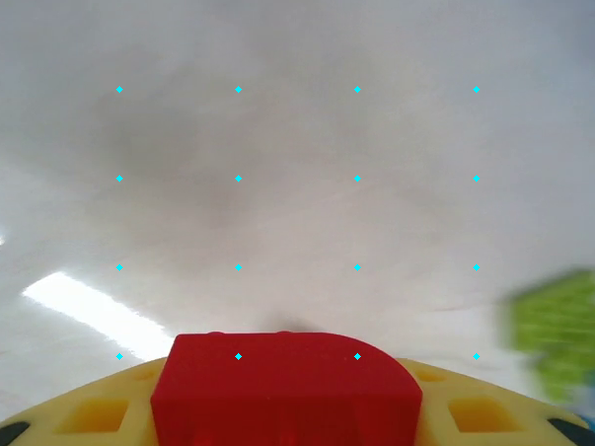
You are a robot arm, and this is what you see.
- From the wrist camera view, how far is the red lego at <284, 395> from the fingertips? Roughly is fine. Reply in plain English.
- The distance from the fingertips to the red lego at <284, 395> is 3 centimeters.
